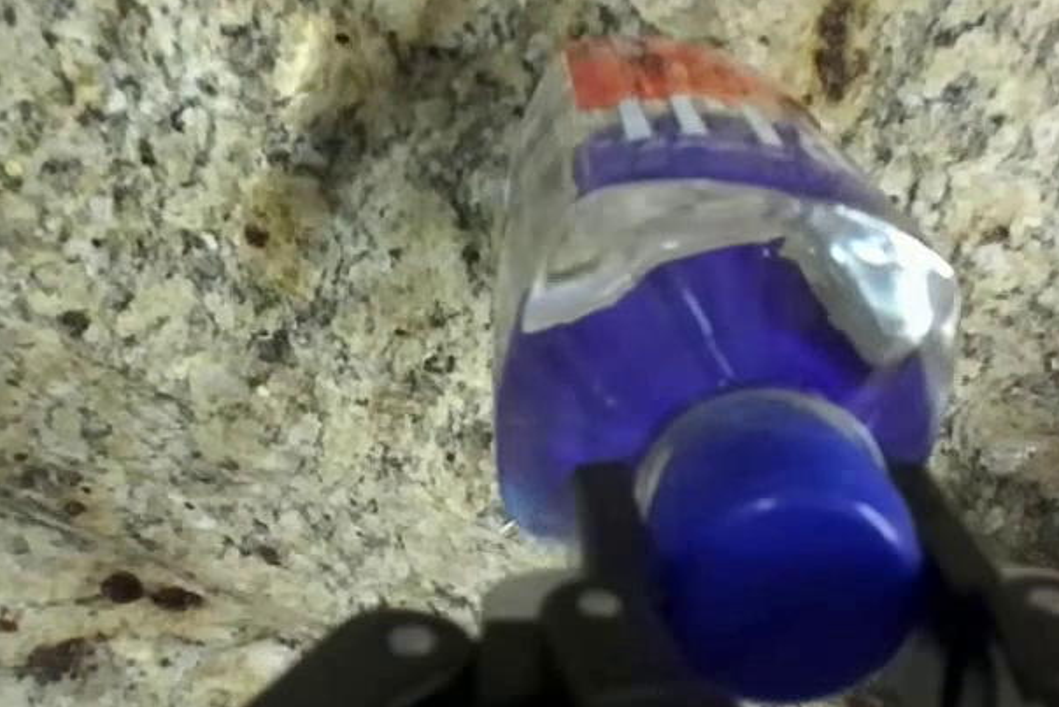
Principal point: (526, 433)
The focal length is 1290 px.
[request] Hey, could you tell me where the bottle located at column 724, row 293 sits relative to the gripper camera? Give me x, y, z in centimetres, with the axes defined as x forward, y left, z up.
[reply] (17.4, -2.7, 1.9)
